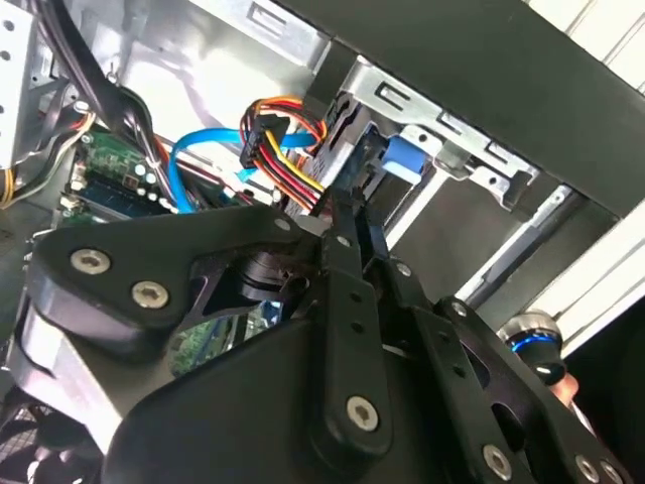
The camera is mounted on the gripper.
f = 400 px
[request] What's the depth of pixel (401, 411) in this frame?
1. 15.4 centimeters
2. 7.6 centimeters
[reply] 2
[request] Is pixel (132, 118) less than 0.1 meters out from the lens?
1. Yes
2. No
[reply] 2
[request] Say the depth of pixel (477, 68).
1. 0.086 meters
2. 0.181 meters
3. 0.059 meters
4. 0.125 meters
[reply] 4
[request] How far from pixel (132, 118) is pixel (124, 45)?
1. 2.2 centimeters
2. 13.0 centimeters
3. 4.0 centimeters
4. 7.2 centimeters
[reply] 3
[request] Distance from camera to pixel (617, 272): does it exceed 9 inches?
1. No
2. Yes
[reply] 2
